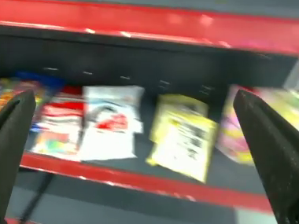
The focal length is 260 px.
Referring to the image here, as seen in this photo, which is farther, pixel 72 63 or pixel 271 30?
pixel 72 63

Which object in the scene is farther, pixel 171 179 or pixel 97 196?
pixel 97 196

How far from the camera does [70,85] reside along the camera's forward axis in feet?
2.812

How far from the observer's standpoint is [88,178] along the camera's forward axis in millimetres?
666

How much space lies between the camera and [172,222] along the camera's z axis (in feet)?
3.232

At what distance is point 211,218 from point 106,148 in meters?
0.573

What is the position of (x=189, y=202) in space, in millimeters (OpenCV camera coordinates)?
(151, 350, 1036)

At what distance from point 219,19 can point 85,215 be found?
86.4 cm

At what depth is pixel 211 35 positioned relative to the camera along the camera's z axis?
1.173ft

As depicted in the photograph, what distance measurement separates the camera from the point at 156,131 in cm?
72.8

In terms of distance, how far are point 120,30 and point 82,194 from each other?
2.667 ft

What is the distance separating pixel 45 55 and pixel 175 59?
40.5 centimetres

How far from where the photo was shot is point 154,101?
827 mm

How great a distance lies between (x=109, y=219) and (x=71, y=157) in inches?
16.63

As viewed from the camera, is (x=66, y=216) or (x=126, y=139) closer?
(x=126, y=139)

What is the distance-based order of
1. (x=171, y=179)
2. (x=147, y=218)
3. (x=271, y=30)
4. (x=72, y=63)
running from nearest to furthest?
(x=271, y=30) → (x=171, y=179) → (x=72, y=63) → (x=147, y=218)

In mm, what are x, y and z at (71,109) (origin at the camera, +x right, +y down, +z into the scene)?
(-219, -6, 709)

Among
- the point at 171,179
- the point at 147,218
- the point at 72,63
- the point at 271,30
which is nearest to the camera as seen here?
the point at 271,30

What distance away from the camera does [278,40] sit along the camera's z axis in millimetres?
355

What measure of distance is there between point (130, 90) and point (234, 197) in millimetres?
390

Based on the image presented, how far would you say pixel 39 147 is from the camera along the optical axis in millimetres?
663

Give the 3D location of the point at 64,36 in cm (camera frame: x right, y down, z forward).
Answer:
(-24.5, -22.0, 72.9)

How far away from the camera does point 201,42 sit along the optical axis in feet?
1.176
